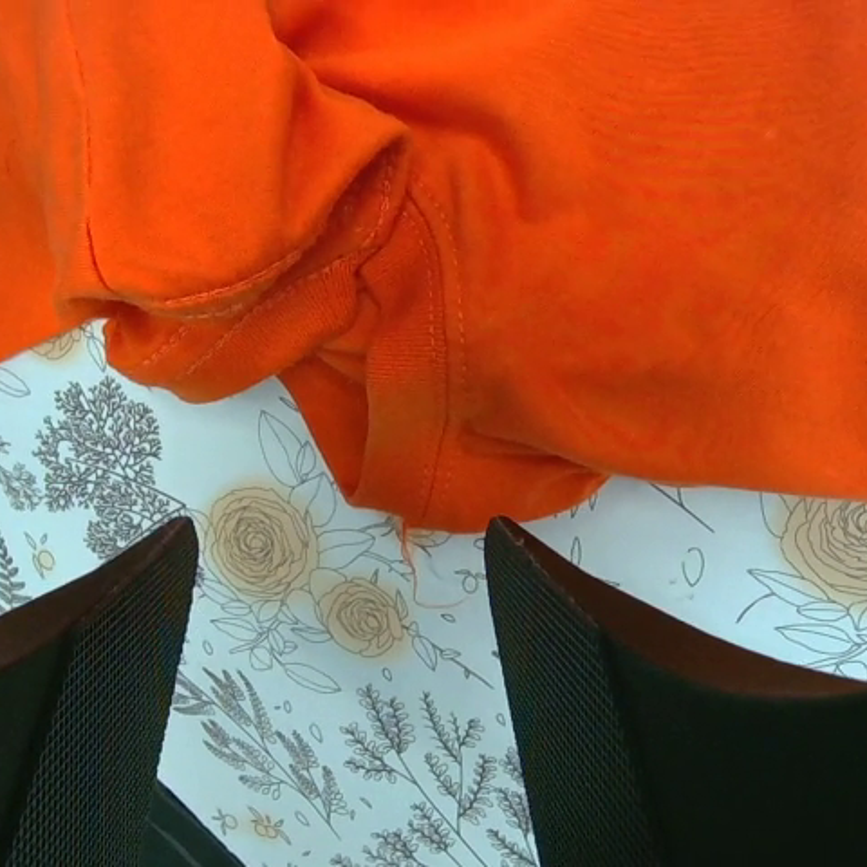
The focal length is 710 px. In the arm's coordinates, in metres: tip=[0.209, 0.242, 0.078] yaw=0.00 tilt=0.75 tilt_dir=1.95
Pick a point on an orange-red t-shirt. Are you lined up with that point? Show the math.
Orange-red t-shirt: pixel (539, 248)
Spot straight below the gripper: (395, 484)
Error right in the picture ≈ 0.035 m
Error up in the picture ≈ 0.059 m
Picture right, in the arm's axes = (cos(yaw), sin(yaw)) = (cos(0.00), sin(0.00)) = (1.000, 0.000)
Picture up, in the arm's axes = (-sin(yaw), cos(yaw)) = (0.000, 1.000)
Move = error right · picture right + error up · picture up = 0.035 · (1.000, 0.000) + 0.059 · (0.000, 1.000) = (0.035, 0.059) m
Goal = tip + move = (0.209, 0.242) + (0.035, 0.059) = (0.244, 0.301) m
Distance to move = √(0.035² + 0.059²) = 0.069 m
Lined up (within 0.02 m)? 0.069 ≥ 0.02, so no
